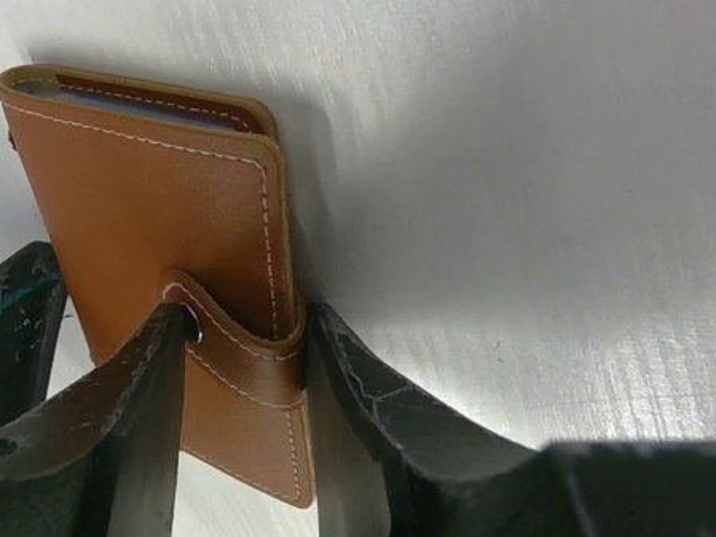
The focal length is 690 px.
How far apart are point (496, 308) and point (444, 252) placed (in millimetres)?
14

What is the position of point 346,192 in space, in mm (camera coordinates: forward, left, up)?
(128, 2, 14)

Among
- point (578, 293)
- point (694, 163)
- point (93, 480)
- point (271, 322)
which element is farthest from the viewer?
point (271, 322)

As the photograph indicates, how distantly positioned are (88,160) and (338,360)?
0.248ft

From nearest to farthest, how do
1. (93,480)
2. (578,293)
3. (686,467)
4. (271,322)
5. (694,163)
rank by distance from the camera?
(686,467)
(93,480)
(694,163)
(578,293)
(271,322)

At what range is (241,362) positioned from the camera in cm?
15.2

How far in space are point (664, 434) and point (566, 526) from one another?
9.9 centimetres

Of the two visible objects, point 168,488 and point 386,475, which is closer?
point 386,475

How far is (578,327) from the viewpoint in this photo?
4.76 inches

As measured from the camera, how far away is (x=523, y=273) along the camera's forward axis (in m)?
0.120

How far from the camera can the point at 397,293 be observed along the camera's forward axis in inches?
5.40

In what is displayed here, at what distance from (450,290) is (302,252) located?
3.2 centimetres

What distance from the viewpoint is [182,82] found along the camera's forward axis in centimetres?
13.2

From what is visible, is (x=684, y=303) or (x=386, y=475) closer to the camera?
(x=386, y=475)

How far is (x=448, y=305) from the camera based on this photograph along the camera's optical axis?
0.133 m

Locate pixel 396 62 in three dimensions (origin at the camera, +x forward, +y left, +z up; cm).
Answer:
(10.7, -0.6, 3.2)

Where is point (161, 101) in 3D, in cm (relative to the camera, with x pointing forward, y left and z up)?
(13.3, 3.9, 3.4)

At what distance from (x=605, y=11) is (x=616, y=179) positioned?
0.024 metres

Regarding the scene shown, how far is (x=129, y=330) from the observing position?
17.9 centimetres

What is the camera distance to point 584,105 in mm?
98

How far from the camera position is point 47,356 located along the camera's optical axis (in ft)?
0.597

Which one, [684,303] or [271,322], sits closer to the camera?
[684,303]

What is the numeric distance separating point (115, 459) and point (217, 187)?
69 mm
